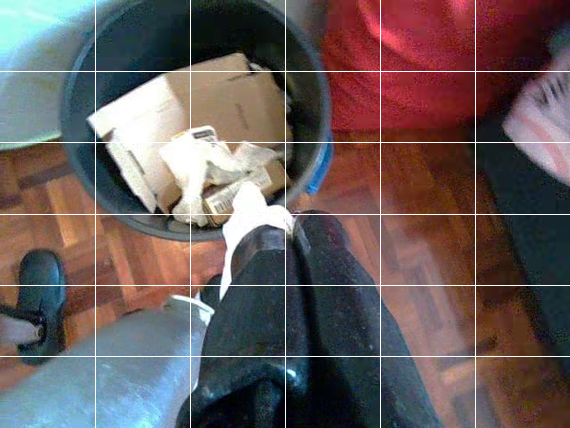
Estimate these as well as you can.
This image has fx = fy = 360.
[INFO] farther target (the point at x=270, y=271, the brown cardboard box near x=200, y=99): The brown cardboard box near x=200, y=99
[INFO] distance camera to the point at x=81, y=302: 65.3 centimetres
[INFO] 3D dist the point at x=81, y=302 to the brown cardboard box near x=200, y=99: 43.6 centimetres
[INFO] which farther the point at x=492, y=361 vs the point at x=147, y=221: The point at x=492, y=361
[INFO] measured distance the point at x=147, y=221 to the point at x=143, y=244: 27.9 centimetres
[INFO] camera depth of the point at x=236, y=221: 10.7 centimetres
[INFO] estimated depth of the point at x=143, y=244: 66.5 centimetres
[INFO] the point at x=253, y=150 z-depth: 51.6 centimetres
